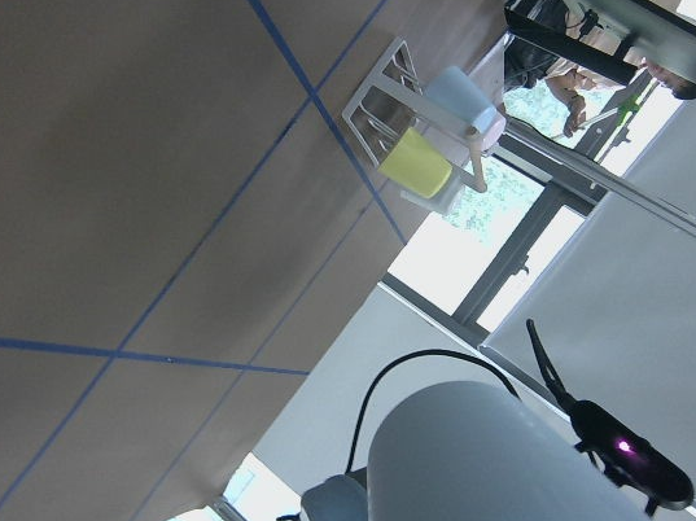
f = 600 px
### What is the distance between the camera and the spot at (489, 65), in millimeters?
Approx. 1201 mm.

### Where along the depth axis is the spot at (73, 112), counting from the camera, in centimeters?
Approx. 46.7 cm.

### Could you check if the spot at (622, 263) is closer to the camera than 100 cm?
Nope.

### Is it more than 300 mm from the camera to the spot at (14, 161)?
Yep.

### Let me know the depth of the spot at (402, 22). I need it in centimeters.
Approx. 81.6 cm.

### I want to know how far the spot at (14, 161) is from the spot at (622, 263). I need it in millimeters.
Approx. 2570 mm.

